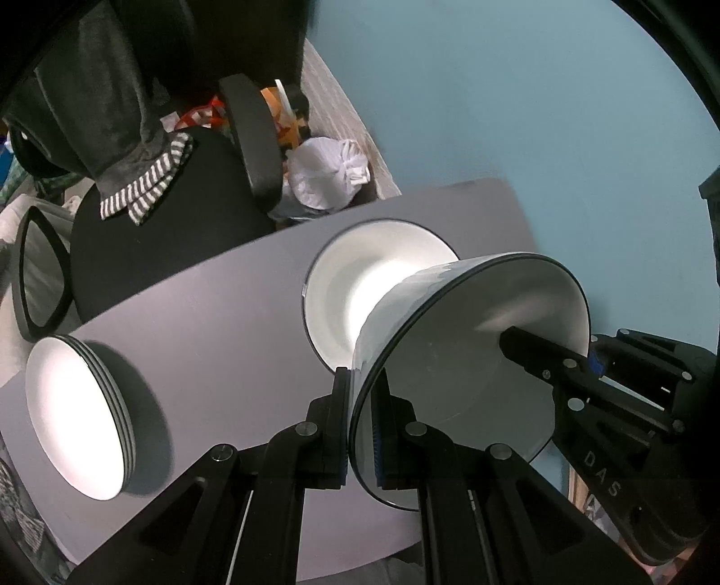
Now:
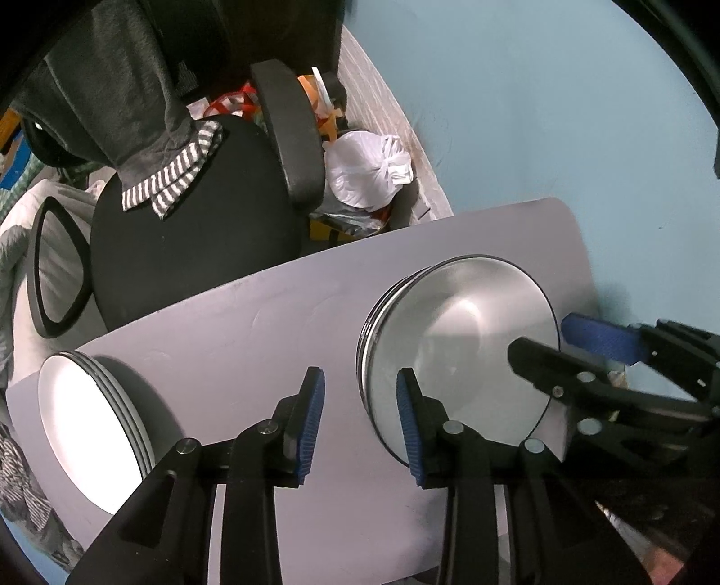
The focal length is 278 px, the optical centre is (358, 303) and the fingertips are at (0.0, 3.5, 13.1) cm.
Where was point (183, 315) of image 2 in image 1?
[164, 293]
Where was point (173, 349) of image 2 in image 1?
[154, 329]
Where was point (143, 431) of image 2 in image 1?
[126, 412]
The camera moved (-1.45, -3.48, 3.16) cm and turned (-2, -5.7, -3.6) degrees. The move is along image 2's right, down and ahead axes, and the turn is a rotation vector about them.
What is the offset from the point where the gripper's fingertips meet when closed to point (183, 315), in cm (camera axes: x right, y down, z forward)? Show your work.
Same point in image 1: (164, 293)
Lens distortion: too large to triangulate
Depth by eye ≈ 19.1 cm
Right of the camera ≈ -14.1 cm
Down from the camera ≈ 1.0 cm
Offset = (right, down, depth) − fingertips = (-14.1, 1.0, 19.1) − (0.0, 3.5, 13.1) = (-14.1, -2.5, 6.0) cm
Would closing now pinch that exact spot? no
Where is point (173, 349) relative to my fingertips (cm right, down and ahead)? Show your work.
Same point in image 1: (154, 329)
Lens distortion: too large to triangulate
Depth by eye ≈ 18.9 cm
Right of the camera ≈ -15.3 cm
Down from the camera ≈ 3.8 cm
Offset = (right, down, depth) − fingertips = (-15.3, 3.8, 18.9) − (0.0, 3.5, 13.1) = (-15.3, 0.3, 5.8) cm
Would closing now pinch that exact spot? no
